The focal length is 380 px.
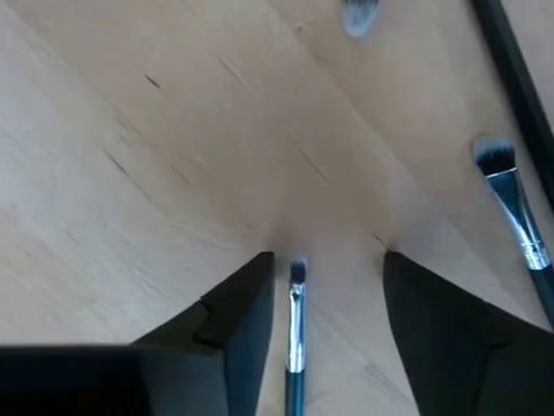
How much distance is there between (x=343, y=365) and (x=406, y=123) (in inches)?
3.01

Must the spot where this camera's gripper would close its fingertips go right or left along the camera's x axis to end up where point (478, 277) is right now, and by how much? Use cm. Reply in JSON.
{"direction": "right", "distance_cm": 4.0}

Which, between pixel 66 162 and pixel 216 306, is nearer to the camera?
pixel 216 306

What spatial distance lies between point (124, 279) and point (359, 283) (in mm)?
69

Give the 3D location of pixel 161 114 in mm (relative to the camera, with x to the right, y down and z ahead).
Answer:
(-29, -23, 96)

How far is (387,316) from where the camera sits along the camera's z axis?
109 mm

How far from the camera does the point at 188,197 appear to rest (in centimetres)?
10.3

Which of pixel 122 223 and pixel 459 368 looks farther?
pixel 122 223

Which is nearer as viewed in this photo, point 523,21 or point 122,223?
point 523,21

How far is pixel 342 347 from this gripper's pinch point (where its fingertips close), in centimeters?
2.6

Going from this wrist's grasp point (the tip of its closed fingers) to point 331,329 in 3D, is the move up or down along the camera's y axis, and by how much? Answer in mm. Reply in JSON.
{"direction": "down", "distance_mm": 19}

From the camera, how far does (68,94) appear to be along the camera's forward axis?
0.096 m

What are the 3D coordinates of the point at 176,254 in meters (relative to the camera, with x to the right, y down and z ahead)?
(-0.029, 0.013, 0.109)

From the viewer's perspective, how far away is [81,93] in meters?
0.096

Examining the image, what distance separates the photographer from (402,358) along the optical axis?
91mm

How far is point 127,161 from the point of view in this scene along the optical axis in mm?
101

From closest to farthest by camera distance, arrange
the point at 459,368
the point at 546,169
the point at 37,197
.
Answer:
the point at 459,368 < the point at 546,169 < the point at 37,197

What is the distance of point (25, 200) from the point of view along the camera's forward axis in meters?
0.108

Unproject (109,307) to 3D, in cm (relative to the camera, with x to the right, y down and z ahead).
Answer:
(-5.2, 3.1, 11.9)

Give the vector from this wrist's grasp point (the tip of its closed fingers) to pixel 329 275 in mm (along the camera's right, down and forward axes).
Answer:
(-2, 2, -2)

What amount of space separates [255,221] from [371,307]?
0.139 ft

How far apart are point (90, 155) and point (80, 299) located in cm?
4.7

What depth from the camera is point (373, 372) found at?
11.7 centimetres

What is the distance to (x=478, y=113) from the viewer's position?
3.42 inches

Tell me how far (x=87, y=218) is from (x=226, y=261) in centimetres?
4.1

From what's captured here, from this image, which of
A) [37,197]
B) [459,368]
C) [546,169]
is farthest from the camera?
[37,197]

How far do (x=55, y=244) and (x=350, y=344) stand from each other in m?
0.092
